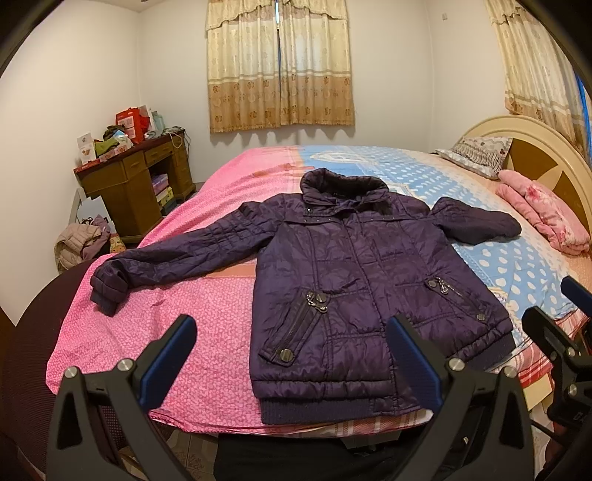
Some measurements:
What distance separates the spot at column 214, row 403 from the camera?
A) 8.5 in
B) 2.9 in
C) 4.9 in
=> A) 8.5 in
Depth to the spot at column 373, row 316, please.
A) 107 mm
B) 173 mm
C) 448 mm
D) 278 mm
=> D) 278 mm
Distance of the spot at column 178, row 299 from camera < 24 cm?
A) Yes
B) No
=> B) No
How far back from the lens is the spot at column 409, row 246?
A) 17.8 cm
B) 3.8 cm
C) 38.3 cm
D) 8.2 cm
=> C) 38.3 cm
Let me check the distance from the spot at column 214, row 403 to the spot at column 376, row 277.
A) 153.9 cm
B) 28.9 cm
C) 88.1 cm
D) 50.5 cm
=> B) 28.9 cm
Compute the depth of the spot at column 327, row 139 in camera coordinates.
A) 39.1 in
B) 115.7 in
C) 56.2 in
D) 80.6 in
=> D) 80.6 in
